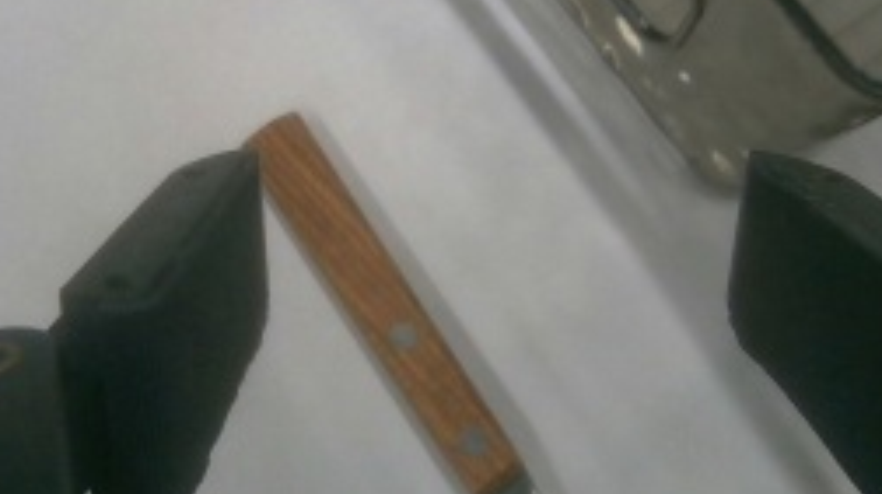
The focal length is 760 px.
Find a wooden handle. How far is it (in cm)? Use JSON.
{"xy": [323, 218], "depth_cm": 17.9}
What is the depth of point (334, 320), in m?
0.182
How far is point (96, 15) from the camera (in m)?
0.207
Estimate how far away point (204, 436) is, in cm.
7.8
